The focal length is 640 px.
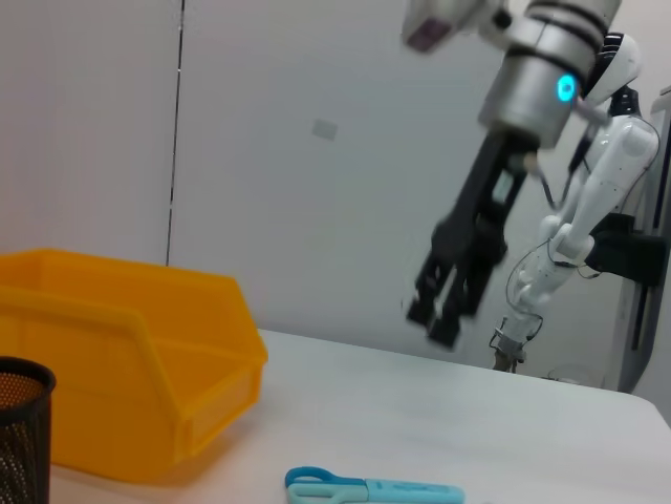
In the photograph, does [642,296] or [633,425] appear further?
[642,296]

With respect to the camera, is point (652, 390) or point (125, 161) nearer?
point (125, 161)

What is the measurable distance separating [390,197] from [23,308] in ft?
1.58

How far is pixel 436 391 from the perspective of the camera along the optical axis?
661 millimetres

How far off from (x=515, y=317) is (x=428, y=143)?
4.125ft

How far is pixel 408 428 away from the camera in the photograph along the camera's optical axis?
0.56 m

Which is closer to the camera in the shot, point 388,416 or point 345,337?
point 388,416

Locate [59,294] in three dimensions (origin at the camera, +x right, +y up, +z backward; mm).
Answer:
(-229, -34, -549)

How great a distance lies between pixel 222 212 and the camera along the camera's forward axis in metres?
0.83

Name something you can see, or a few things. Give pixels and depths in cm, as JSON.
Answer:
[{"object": "scissors", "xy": [367, 488], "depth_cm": 43.0}]

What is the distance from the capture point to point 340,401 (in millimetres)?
603

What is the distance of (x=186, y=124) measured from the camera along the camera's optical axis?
0.83 meters

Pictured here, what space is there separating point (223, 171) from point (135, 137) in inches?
4.80

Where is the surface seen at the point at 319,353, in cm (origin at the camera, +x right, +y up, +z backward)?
(-1.1, -11.5, -74.6)

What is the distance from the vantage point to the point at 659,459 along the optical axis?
55.1 cm

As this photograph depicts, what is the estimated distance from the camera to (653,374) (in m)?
1.79

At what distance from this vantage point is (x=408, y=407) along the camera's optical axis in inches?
23.84

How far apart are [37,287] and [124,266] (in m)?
0.08
